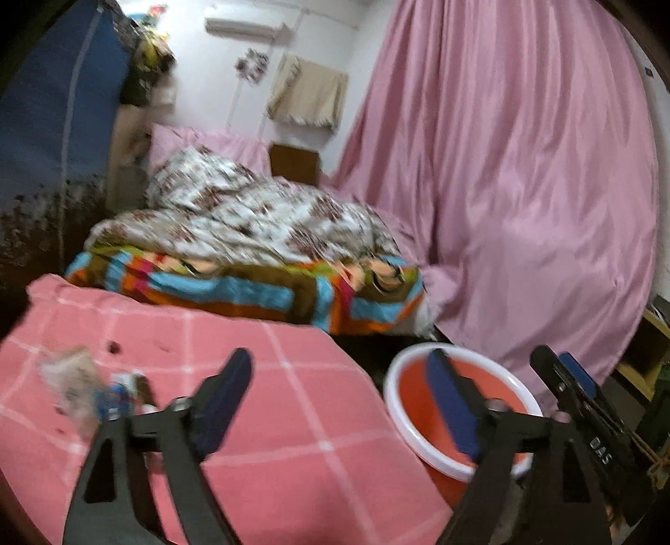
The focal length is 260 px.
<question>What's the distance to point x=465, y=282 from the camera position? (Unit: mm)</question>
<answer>693</answer>
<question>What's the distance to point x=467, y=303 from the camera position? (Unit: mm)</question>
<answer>687</answer>
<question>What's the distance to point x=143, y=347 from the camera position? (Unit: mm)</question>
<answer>217</answer>
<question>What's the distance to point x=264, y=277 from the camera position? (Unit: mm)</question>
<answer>655</answer>
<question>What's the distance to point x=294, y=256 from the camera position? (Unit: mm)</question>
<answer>812</answer>
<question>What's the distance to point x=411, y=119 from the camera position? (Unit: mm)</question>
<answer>1183</answer>
